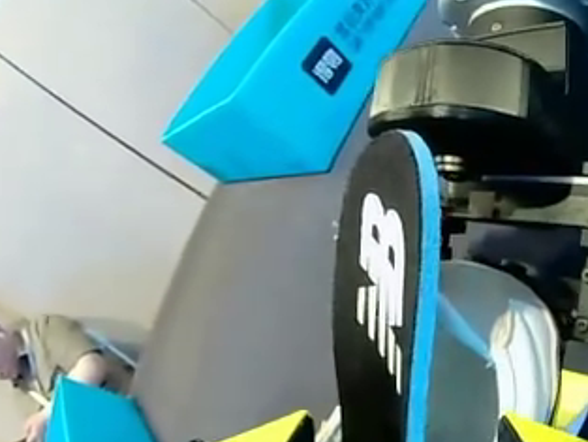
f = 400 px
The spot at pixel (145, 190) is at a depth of 1659 mm.
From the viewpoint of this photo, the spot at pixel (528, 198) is 142 mm away.
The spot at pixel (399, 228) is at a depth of 109 mm.
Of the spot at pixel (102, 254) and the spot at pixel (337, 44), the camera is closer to the spot at pixel (337, 44).
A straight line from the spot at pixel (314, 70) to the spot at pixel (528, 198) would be 336 mm long.
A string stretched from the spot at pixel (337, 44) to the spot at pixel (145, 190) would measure 1406 mm.
